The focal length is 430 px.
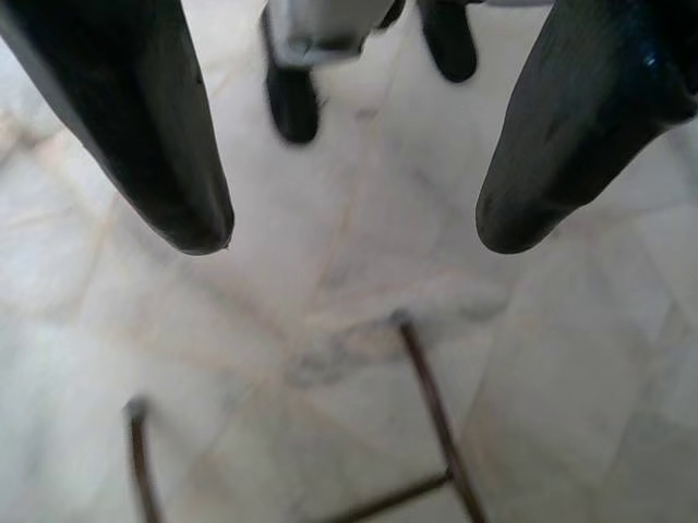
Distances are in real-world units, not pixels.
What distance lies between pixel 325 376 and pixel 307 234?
213mm

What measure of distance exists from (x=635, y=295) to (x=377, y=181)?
584mm

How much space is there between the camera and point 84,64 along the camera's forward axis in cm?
6.4

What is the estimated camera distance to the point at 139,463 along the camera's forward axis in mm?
534

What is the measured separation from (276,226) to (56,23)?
1.845 ft

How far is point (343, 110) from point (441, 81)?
162 millimetres

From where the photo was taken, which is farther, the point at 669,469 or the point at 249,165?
the point at 669,469

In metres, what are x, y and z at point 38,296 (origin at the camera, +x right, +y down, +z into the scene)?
(-0.409, 0.041, 0.567)

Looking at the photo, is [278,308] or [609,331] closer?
[278,308]

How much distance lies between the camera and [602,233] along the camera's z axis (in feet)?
2.693

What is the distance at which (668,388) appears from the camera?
0.863m

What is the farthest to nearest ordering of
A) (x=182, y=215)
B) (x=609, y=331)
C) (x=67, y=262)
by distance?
1. (x=609, y=331)
2. (x=67, y=262)
3. (x=182, y=215)

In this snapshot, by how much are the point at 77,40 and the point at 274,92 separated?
0.578 metres

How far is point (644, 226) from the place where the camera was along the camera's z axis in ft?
2.765

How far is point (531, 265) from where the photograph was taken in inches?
30.02

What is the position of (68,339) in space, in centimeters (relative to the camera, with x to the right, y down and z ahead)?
(-37.7, 9.8, 57.7)

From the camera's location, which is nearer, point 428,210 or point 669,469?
point 428,210

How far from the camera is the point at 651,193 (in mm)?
844

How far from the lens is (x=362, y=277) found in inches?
25.64

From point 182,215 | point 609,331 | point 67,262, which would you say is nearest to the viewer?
point 182,215

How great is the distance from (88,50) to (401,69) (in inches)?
25.47

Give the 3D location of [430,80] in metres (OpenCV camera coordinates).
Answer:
(0.122, -0.282, 0.654)

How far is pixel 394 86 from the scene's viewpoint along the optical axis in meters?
0.641
